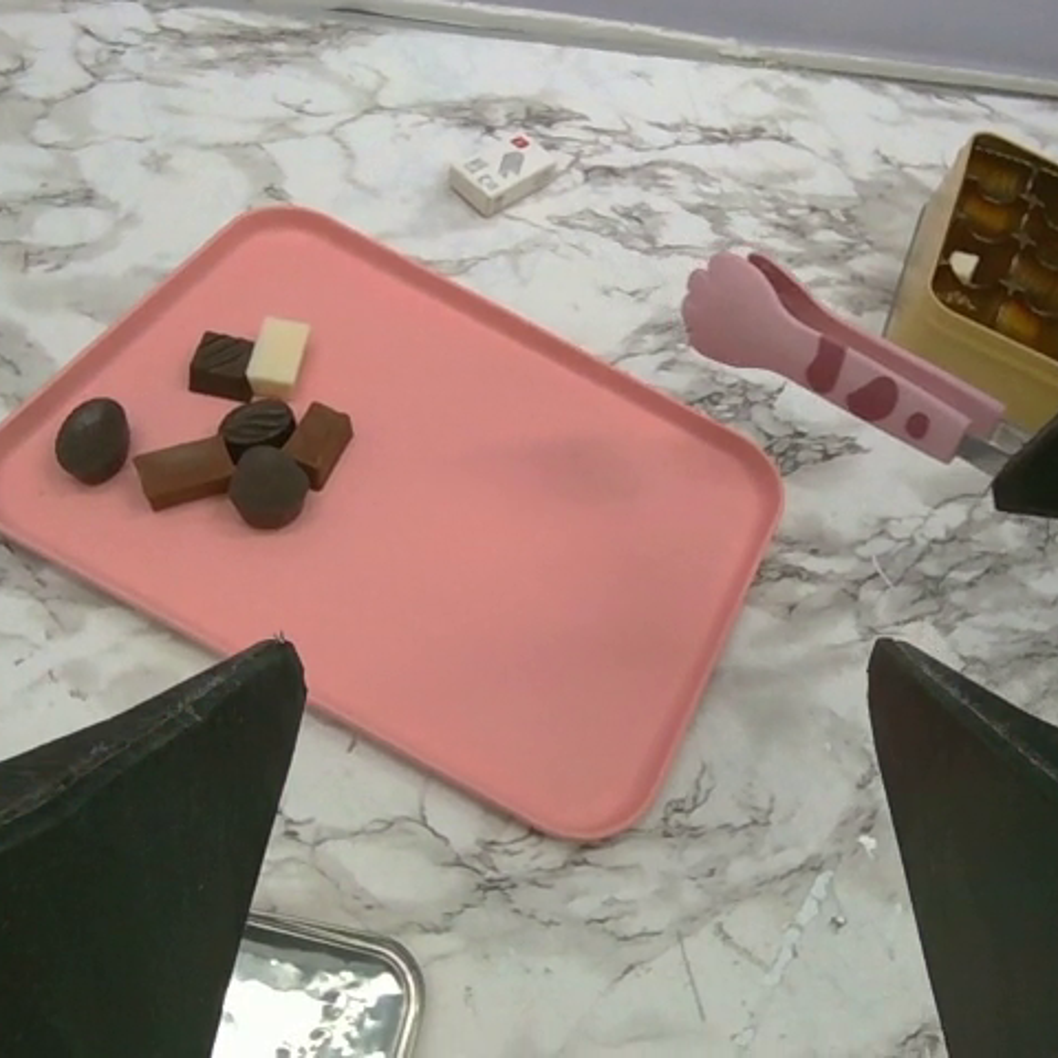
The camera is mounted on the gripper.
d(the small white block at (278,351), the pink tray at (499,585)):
15 cm.
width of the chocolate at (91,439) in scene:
3 cm.
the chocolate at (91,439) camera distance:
38 cm.
